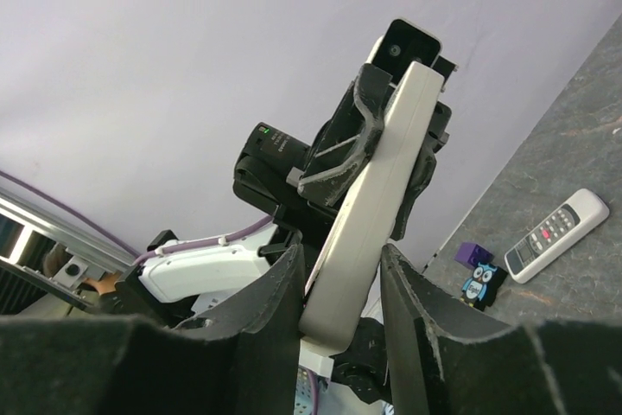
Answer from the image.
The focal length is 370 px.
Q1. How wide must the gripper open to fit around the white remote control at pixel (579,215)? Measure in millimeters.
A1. 45

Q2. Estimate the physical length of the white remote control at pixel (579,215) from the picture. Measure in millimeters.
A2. 135

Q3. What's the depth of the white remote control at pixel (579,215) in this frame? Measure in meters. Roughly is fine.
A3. 0.42

